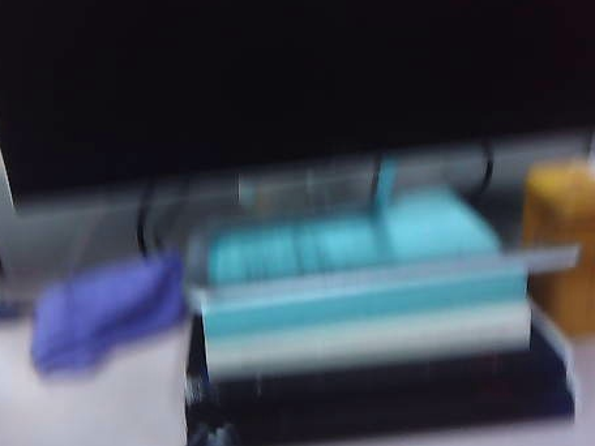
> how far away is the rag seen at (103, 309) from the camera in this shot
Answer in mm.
582 millimeters
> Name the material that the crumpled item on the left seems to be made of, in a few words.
Soft fabric
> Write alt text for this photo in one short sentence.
A blurry view of a purple cloth, a teal-and-white box and a yellow-orange box below a large dark panel.
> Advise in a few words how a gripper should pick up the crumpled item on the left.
Pinch a raised fold
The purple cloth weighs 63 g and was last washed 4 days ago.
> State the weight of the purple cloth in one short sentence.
The purple cloth weighs 63 g.
